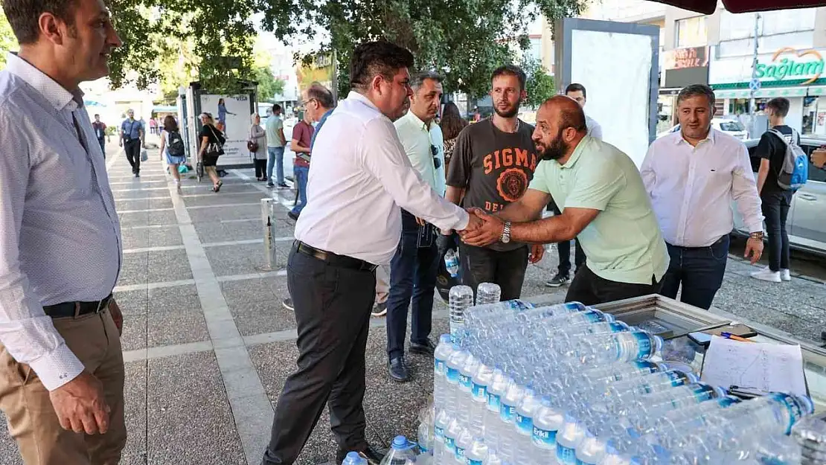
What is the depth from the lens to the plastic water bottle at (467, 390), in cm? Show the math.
Edges: (472, 355), (461, 422)
True span across the view ~ 20.6 cm
Span in the image = sqrt((472 - 461)**2 + (422 - 355)**2) = 68 px
Focal length ~ 610 px
Distance = focal length * true span / span in the image = 610 * 20.6 / 68 = 184.8 cm
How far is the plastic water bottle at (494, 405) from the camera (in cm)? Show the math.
Edges: (499, 370), (488, 448)
True span across the view ~ 22.2 cm
Span in the image = sqrt((499 - 488)**2 + (448 - 370)**2) = 79 px
Distance = focal length * true span / span in the image = 610 * 22.2 / 79 = 171.4 cm
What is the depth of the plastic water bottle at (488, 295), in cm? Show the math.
Edges: (476, 293), (500, 293)
True span across the view ~ 11.5 cm
Span in the image = 500 - 476 = 24 px
Distance = focal length * true span / span in the image = 610 * 11.5 / 24 = 292.3 cm
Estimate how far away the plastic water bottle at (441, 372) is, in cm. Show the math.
Edges: (445, 333), (436, 411)
True span across the view ~ 25.4 cm
Span in the image = sqrt((445 - 436)**2 + (411 - 333)**2) = 79 px
Distance = focal length * true span / span in the image = 610 * 25.4 / 79 = 196.1 cm
